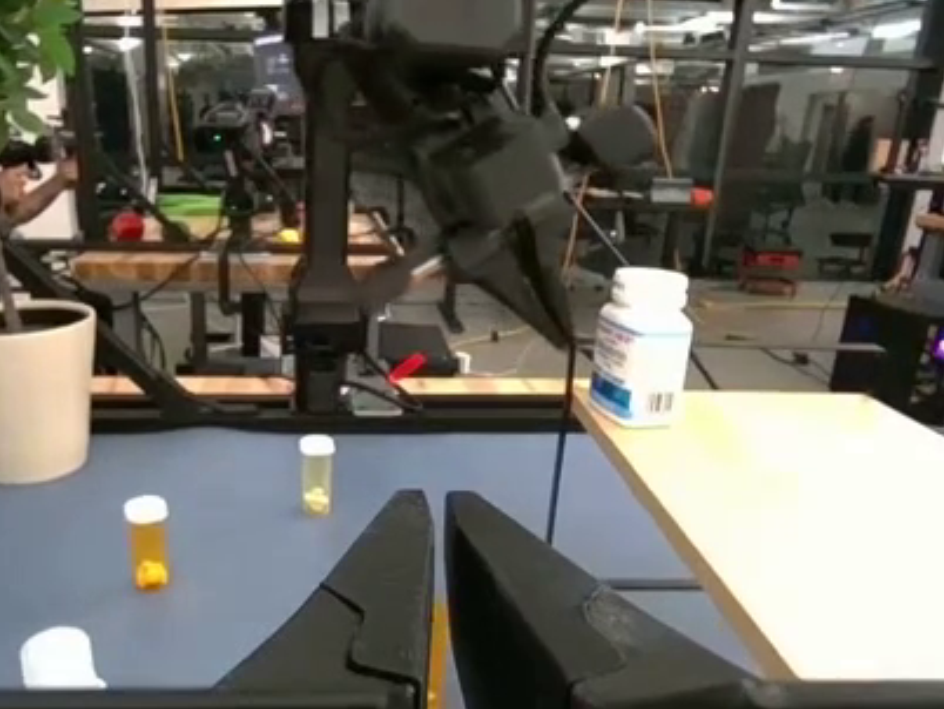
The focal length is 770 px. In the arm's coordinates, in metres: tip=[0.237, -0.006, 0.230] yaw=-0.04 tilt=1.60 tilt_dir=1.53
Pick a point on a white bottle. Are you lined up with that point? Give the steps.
White bottle: at (644, 343)
Spot straight below the gripper: below the image
Error right in the image ≈ 0.132 m
Error up in the image ≈ 0.302 m
Image right, in the arm's axes = (cos(yaw), sin(yaw)) = (cos(-0.04), sin(-0.04)) = (0.999, -0.040)
Image up, in the arm's axes = (-sin(yaw), cos(yaw)) = (0.040, 0.999)
Move = error right · image right + error up · image up = 0.132 · (0.999, -0.040) + 0.302 · (0.040, 0.999) = (0.144, 0.296) m
Target = tip + move = (0.237, -0.006) + (0.144, 0.296) = (0.381, 0.290) m
Length of the move = √(0.144² + 0.296²) = 0.329 m
Lined up (within 0.02 m)? 0.329 ≥ 0.02, so no
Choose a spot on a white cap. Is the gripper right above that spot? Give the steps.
White cap: at (146, 510)
Spot straight below the gripper: below the image
Error right in the image ≈ -0.157 m
Error up in the image ≈ 0.354 m
Image right, in the arm's axes = (cos(yaw), sin(yaw)) = (cos(-0.04), sin(-0.04)) = (0.999, -0.040)
Image up, in the arm's axes = (-sin(yaw), cos(yaw)) = (0.040, 0.999)
Move = error right · image right + error up · image up = -0.157 · (0.999, -0.040) + 0.354 · (0.040, 0.999) = (-0.143, 0.360) m
Target = tip + move = (0.237, -0.006) + (-0.143, 0.360) = (0.094, 0.354) m
Length of the move = √((-0.143)² + 0.360²) = 0.387 m
Lined up (within 0.02 m)? 0.387 ≥ 0.02, so no
